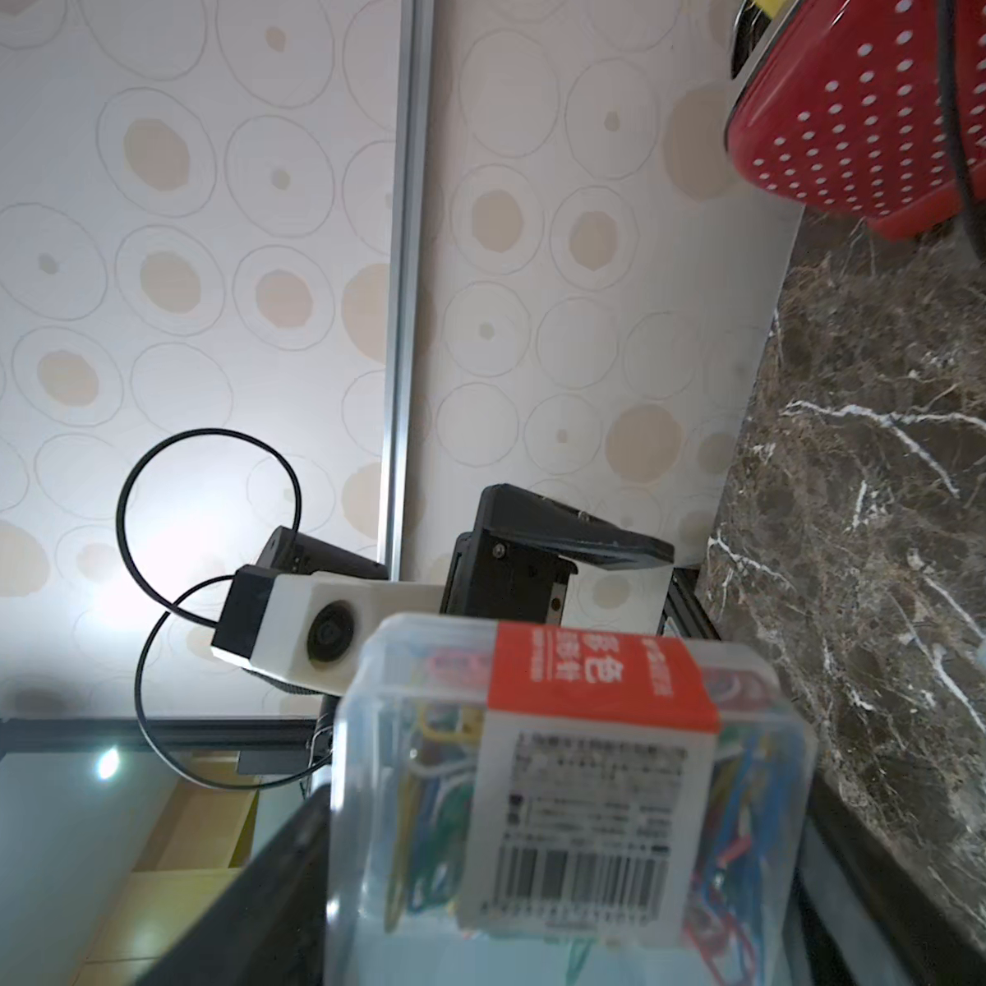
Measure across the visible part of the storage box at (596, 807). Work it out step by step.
Real size ≈ 5.7 cm
Edges: (332, 797), (803, 815)
Apparent size = √((803 - 332)² + (815 - 797)²) = 471 px
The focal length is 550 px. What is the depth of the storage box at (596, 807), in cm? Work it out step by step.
Distance from the camera = focal length × real size / apparent size = 550 × 5.7 / 471 = 6.7 cm
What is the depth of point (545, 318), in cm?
65.9
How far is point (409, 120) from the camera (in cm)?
54.2
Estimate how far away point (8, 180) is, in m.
0.52
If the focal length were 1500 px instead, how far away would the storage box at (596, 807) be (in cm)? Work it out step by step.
Distance from the camera = focal length × real size / apparent size = 1500 × 5.7 / 471 = 18.2 cm
